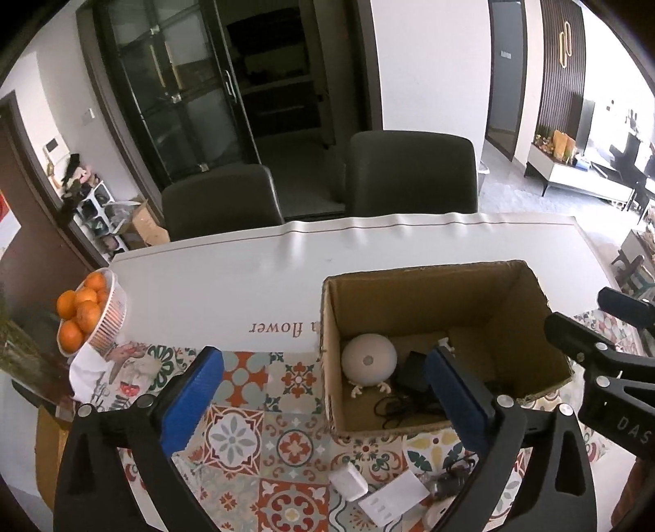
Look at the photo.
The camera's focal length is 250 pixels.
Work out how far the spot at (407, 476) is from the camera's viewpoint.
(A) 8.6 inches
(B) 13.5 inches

A

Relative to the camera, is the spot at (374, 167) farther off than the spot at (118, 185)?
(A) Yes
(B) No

B

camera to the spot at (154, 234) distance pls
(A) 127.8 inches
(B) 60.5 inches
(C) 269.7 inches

B

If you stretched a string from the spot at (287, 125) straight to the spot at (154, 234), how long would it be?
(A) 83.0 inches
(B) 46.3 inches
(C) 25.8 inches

A

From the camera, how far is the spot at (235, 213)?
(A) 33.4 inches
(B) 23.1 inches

B

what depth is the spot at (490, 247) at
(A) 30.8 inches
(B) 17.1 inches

B

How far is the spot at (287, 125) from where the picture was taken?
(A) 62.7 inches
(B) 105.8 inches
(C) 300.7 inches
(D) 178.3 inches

B

